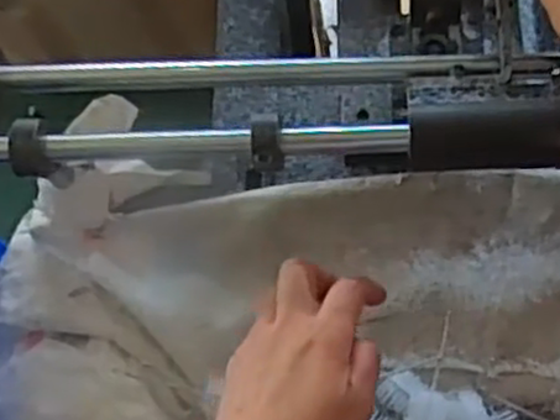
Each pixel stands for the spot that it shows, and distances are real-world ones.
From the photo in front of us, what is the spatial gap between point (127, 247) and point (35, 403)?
114mm

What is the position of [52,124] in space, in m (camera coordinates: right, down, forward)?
(-0.141, -0.054, 0.568)

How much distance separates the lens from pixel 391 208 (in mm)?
566

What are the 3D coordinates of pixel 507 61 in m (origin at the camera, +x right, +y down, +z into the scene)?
(0.133, -0.086, 0.485)

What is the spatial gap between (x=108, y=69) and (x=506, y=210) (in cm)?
27.2

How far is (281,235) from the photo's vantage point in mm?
560

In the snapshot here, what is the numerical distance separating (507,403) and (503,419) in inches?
0.42

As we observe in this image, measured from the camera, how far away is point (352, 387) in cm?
43.2

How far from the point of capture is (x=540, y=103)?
46.5 cm

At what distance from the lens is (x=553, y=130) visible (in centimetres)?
45.0

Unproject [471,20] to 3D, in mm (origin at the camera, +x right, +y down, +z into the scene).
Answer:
(132, -129, 573)

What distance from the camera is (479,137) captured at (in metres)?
0.462

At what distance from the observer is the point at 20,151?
1.641ft

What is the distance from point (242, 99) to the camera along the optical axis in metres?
0.630

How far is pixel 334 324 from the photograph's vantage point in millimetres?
443

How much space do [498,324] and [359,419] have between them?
148 mm
